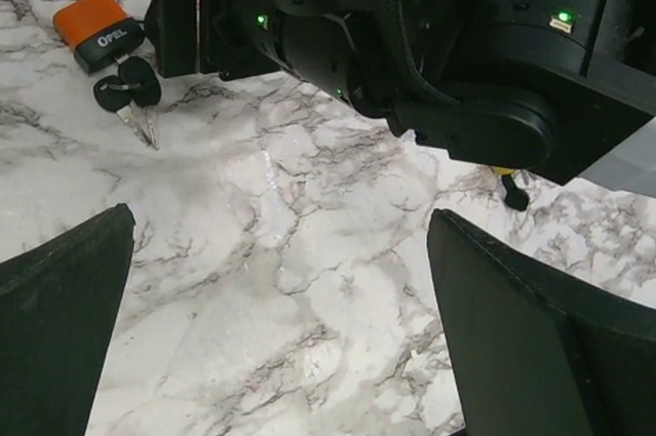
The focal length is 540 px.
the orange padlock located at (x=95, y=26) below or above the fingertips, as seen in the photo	above
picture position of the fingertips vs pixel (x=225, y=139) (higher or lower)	lower
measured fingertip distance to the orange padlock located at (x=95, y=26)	26.0 cm
